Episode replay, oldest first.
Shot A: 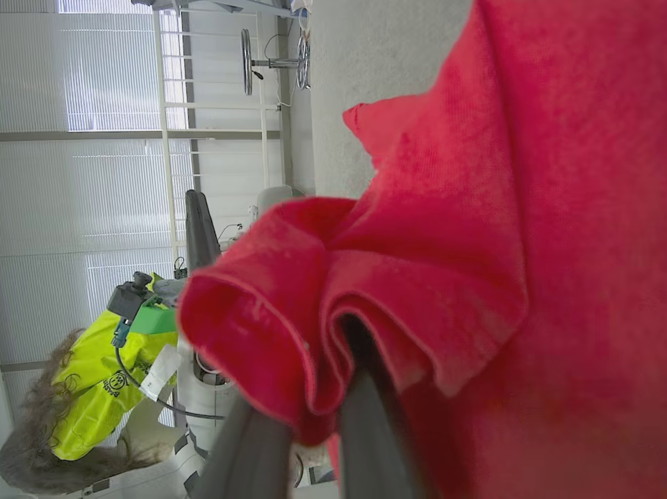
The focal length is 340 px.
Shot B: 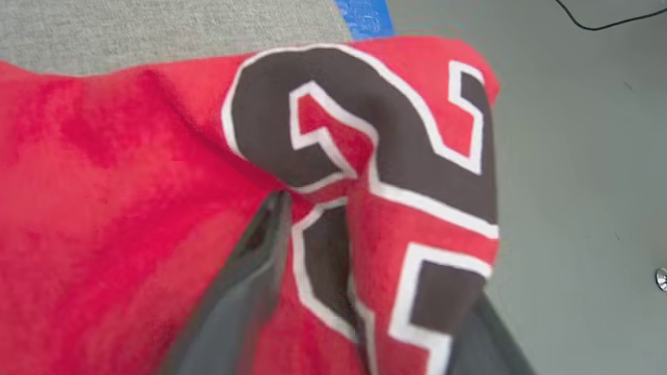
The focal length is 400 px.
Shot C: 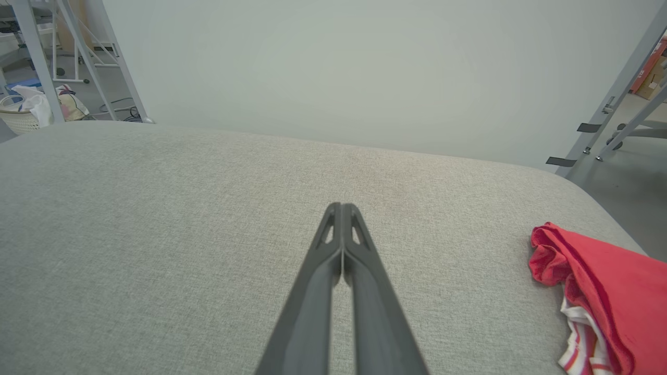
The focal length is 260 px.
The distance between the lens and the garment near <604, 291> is 0.20 metres.
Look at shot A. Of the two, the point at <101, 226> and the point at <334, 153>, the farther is the point at <101, 226>.
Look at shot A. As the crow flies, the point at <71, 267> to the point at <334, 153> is 2.83 metres.
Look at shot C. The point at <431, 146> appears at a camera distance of 0.66 metres.
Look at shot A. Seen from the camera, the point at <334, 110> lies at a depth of 0.40 metres.
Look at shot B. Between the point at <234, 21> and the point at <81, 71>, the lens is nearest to the point at <81, 71>.
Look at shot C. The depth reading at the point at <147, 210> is 0.30 metres.
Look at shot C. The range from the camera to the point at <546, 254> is 0.26 metres.
